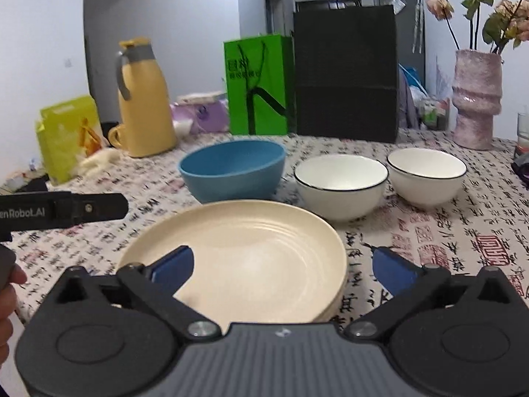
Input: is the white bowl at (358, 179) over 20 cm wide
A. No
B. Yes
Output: A. No
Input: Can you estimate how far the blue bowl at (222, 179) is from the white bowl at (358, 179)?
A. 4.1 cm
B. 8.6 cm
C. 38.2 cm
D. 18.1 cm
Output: D. 18.1 cm
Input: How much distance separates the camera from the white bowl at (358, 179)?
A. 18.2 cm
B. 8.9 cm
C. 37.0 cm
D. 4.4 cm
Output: C. 37.0 cm
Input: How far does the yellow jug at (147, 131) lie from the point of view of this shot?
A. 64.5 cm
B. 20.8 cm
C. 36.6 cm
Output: A. 64.5 cm
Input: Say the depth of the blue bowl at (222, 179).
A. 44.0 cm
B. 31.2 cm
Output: B. 31.2 cm
